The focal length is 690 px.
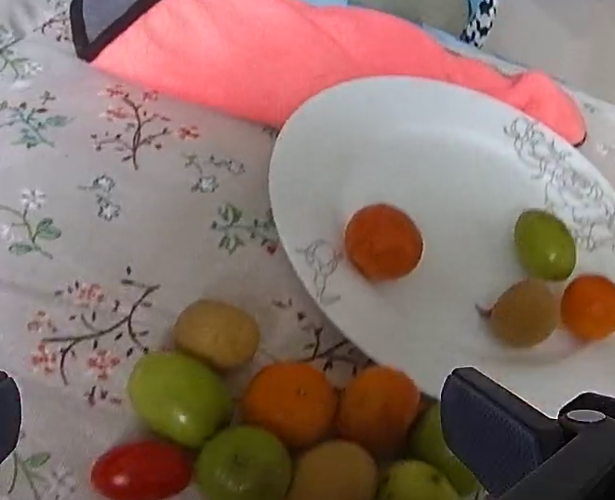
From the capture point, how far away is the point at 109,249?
0.268 m

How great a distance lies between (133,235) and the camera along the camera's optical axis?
0.276m

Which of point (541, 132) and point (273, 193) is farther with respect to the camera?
point (541, 132)

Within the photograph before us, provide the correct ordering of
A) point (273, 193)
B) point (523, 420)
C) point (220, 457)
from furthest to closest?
point (273, 193)
point (220, 457)
point (523, 420)

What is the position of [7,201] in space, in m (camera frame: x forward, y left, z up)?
(0.268, 0.123, 0.019)

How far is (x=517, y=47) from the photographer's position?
1205mm

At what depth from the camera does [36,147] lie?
29.3cm

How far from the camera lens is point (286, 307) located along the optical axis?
0.273m

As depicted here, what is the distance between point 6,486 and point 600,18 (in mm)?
1560

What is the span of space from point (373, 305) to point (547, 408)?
0.082 meters

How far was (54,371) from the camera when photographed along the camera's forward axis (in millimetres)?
229

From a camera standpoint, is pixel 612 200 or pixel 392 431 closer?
pixel 392 431

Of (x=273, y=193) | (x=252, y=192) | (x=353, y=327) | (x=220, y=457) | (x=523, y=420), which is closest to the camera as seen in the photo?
(x=523, y=420)

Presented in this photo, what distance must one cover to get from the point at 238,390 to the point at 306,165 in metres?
0.115

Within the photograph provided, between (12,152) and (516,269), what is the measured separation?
0.236m

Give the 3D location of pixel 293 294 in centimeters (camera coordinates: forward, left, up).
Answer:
(27.7, 0.5, -1.8)

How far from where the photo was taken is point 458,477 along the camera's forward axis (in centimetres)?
22.6

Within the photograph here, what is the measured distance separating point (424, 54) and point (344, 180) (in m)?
0.121

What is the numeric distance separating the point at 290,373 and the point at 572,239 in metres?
0.160

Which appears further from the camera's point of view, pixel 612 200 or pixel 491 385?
pixel 612 200

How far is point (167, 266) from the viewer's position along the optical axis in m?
0.271

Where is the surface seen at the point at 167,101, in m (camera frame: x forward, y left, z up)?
(0.338, 0.070, 0.075)

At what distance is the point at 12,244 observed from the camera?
0.255 m
